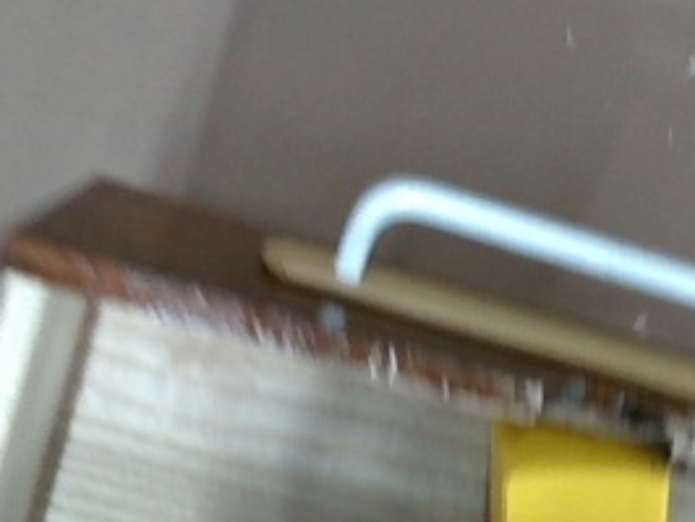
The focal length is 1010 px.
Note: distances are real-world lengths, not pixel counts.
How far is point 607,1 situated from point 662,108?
0.053m

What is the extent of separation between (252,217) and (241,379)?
0.409ft

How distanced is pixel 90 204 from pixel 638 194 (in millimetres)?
239

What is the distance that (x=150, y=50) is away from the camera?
0.430m

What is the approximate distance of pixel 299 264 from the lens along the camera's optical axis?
29.1cm

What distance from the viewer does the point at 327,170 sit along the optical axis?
44.1cm

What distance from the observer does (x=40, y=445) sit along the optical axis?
338mm

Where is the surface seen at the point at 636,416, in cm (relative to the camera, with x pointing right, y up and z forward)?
(8.0, -4.4, 27.7)

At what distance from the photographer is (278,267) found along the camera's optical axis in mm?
288

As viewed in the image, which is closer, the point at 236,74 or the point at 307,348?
the point at 307,348

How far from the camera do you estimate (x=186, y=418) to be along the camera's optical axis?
34.5cm

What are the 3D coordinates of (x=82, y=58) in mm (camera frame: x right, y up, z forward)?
(-106, 83, 433)

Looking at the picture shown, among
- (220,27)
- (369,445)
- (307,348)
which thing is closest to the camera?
(307,348)

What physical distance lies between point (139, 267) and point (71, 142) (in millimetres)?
199

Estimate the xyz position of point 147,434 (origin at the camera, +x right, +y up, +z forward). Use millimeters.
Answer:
(-62, -55, 347)

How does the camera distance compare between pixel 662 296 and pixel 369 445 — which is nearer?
pixel 369 445

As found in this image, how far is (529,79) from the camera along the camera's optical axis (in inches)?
16.59

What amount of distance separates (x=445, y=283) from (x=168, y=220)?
0.581 ft

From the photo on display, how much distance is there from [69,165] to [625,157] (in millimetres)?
236

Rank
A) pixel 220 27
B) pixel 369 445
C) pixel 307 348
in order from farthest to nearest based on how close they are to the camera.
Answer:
pixel 220 27, pixel 369 445, pixel 307 348

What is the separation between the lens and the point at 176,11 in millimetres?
424

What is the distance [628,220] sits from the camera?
0.438 metres
